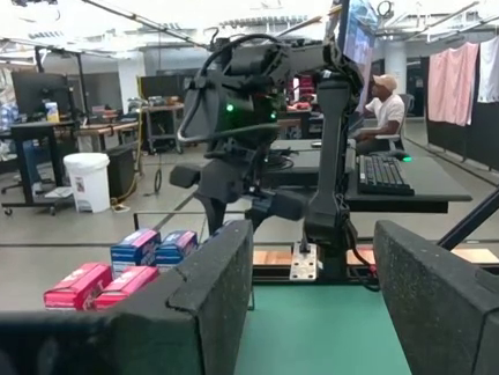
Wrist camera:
What's the approach distance from the fingertips to the red box seen at (136, 276)? Answer in cm. Roughly is fine. Spell it out.
Answer: twenty-seven centimetres
what's the in-plane offset to the red box seen at (136, 276) from the tool tip's line
Answer in cm. Roughly is fine. Spell it out.
Answer: eighteen centimetres left and twenty-one centimetres down
